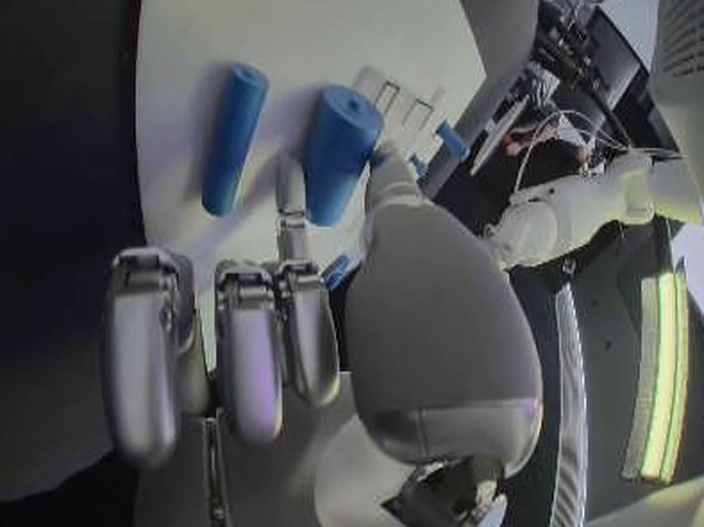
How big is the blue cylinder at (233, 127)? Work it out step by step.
Physical size: about 4.9 cm
Edges: (210, 211), (251, 67)
Size in the image = sqrt((251 - 210)^2 + (211 - 67)^2) = 150 px
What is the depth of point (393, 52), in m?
0.125
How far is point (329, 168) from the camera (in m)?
0.125
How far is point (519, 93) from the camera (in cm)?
120.4
